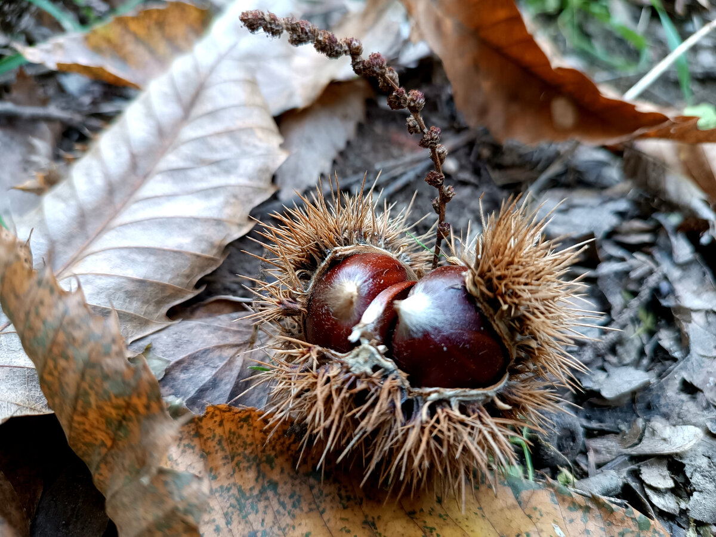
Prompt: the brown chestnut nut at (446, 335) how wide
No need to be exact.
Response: Roughly 1 inch.

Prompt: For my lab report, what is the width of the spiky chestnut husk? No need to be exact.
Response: Roughly 3 inches.

